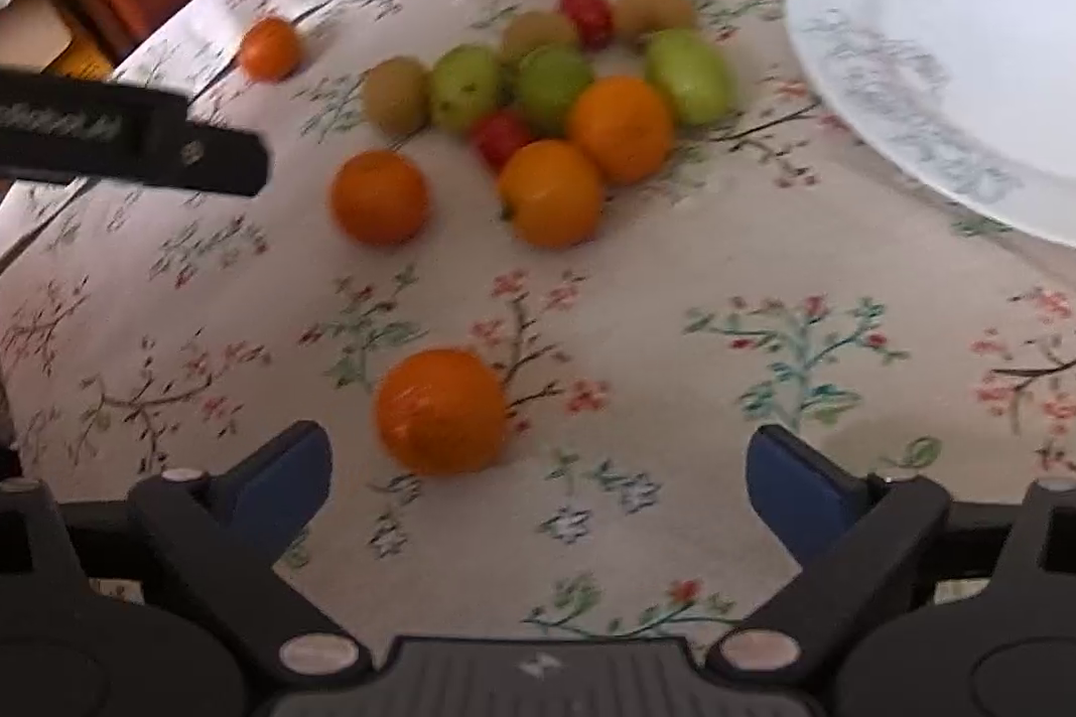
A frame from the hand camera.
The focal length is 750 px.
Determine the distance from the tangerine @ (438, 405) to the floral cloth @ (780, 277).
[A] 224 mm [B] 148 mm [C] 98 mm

C

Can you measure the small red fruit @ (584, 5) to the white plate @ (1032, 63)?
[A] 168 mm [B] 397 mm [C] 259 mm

A

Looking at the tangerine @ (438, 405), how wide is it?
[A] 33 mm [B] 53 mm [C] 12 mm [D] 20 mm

A

